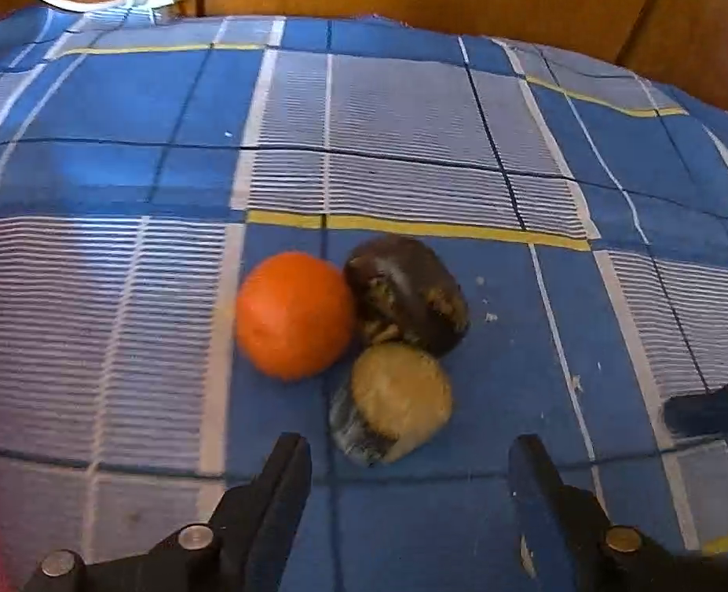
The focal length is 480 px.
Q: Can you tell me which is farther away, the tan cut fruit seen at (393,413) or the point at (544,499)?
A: The tan cut fruit seen at (393,413).
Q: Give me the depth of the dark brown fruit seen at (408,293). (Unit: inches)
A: Depth: 5.6 in.
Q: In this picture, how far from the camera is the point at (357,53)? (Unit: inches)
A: 11.6 in or so.
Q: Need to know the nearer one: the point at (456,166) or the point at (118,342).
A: the point at (118,342)
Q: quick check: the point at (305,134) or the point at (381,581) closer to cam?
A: Going with the point at (381,581).
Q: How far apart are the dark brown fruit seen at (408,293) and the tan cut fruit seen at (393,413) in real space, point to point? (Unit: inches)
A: 1.4 in
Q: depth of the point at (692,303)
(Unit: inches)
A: I'd say 8.5 in.
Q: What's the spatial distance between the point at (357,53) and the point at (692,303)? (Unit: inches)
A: Close to 10.1 in.
